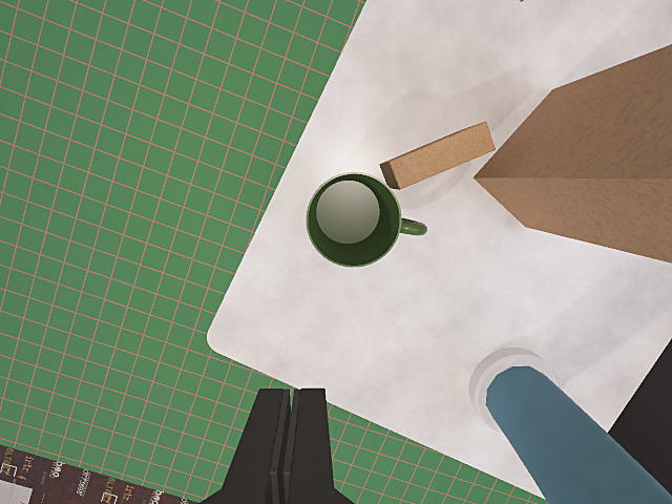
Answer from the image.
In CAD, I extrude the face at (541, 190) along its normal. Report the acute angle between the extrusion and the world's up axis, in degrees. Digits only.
90

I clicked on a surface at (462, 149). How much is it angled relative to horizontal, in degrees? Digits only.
0

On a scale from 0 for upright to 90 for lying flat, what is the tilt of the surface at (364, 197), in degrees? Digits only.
90

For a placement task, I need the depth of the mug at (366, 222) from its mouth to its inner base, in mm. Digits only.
74

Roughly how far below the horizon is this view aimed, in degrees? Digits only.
79

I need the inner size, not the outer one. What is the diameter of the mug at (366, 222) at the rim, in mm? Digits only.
72

